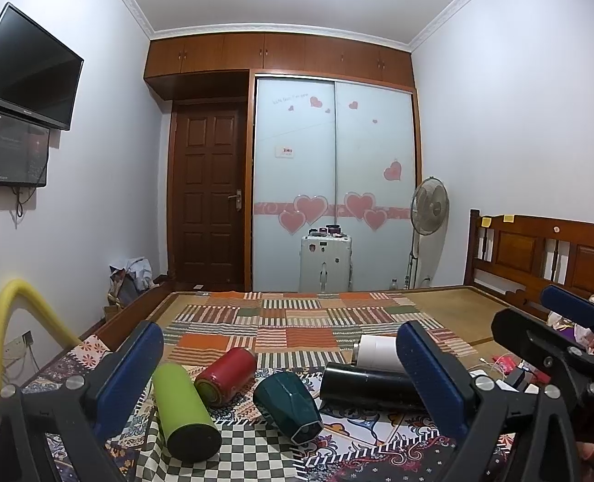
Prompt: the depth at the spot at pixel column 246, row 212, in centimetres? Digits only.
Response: 231

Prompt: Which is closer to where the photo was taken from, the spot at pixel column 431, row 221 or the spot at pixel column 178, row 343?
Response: spot at pixel column 178, row 343

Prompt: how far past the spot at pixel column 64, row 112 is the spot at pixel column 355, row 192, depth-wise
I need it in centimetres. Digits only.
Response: 144

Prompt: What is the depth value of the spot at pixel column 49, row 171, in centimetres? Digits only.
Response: 101

